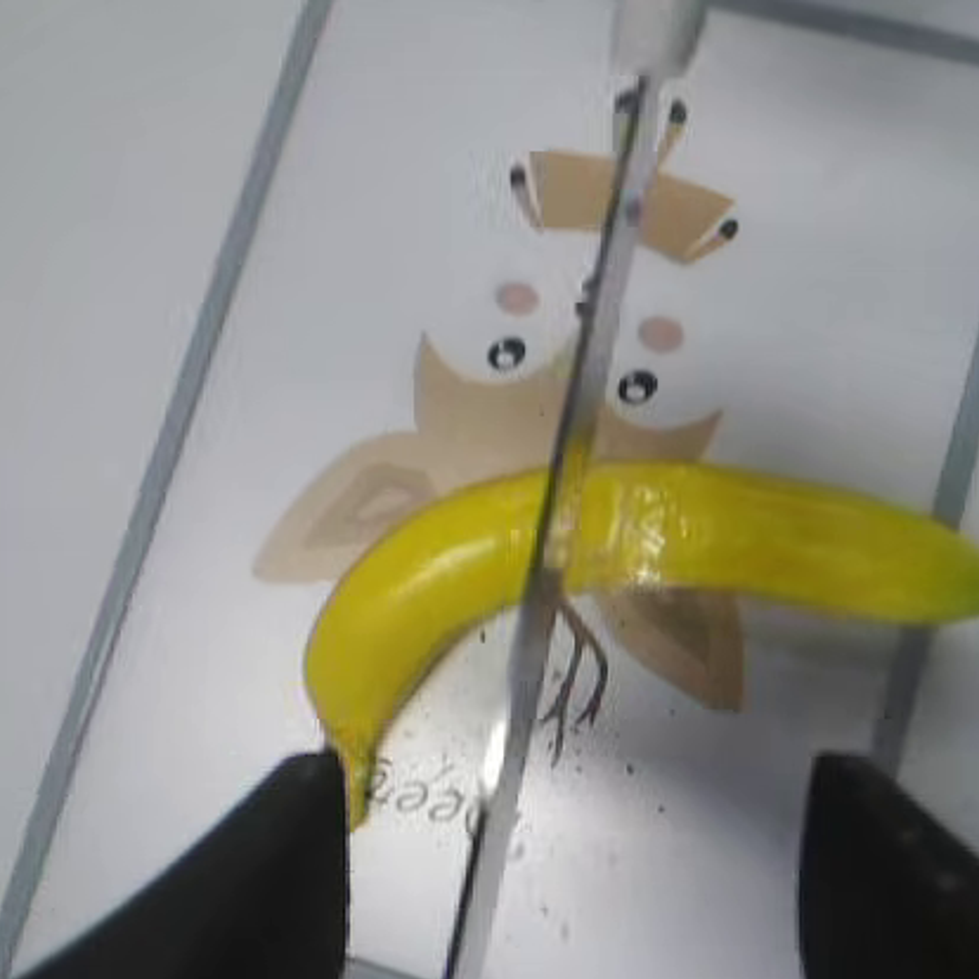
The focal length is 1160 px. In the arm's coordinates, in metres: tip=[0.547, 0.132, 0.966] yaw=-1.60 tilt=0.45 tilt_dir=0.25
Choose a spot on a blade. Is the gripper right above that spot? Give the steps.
Blade: pixel (504, 762)
Spot straight below the gripper: (651, 710)
Offset right in the image ≈ -0.039 m
Offset up in the image ≈ -0.014 m
Image right, in the arm's axes = (cos(yaw), sin(yaw)) = (cos(-1.60), sin(-1.60)) = (-0.029, -1.000)
Image up, in the arm's axes = (-sin(yaw), cos(yaw)) = (1.000, -0.029)
Move = offset right * image right + offset up * image up = -0.039 * (-0.029, -1.000) + (-0.014) * (1.000, -0.029) = (-0.013, 0.039) m
New position = tip + move = (0.547, 0.132) + (-0.013, 0.039) = (0.534, 0.171) m
Distance to move = sqrt((-0.013)^2 + 0.039^2) = 0.041 m
Lined up (within 0.02 m)? 0.041 >= 0.02, so no
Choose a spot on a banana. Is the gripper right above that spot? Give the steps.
Banana: pixel (663, 521)
Spot straight below the gripper: (651, 710)
Offset right in the image ≈ 0.004 m
Offset up in the image ≈ 0.048 m
Image right, in the arm's axes = (cos(yaw), sin(yaw)) = (cos(-1.60), sin(-1.60)) = (-0.029, -1.000)
Image up, in the arm's axes = (-sin(yaw), cos(yaw)) = (1.000, -0.029)
Move = offset right * image right + offset up * image up = 0.004 * (-0.029, -1.000) + 0.048 * (1.000, -0.029) = (0.048, -0.005) m
New position = tip + move = (0.547, 0.132) + (0.048, -0.005) = (0.595, 0.127) m
Distance to move = sqrt(0.048^2 + (-0.005)^2) = 0.048 m
Lined up (within 0.02 m)? 0.048 >= 0.02, so no
